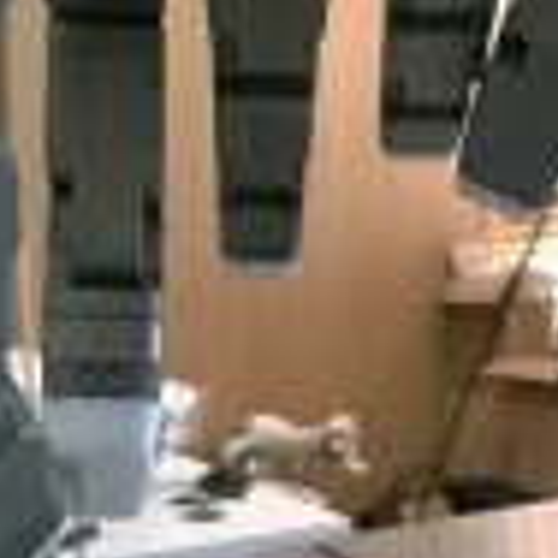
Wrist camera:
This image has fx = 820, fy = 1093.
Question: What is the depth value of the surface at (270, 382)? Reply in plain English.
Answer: Looking through the camera, the surface at (270, 382) is about 302 cm away.

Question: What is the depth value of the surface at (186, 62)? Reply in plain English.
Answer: Looking through the camera, the surface at (186, 62) is about 291 cm away.

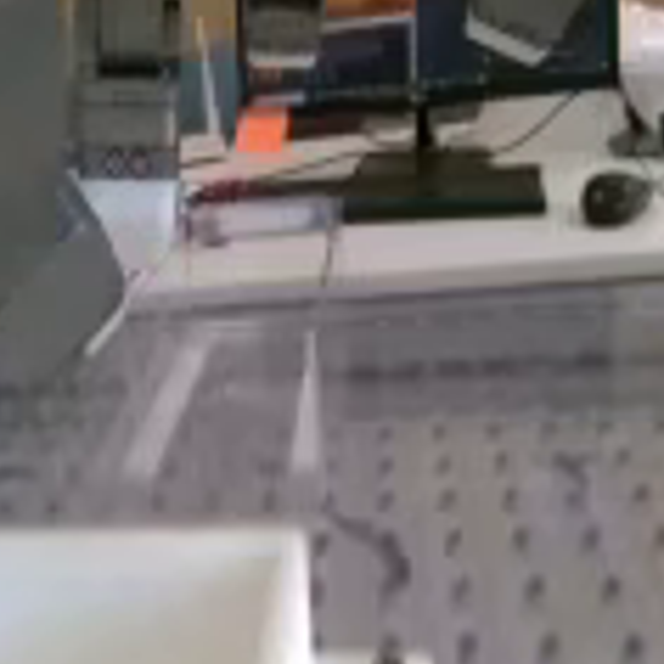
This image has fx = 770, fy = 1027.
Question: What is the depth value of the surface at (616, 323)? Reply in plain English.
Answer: Looking through the camera, the surface at (616, 323) is about 46 cm away.

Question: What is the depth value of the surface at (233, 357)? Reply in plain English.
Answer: Looking through the camera, the surface at (233, 357) is about 46 cm away.

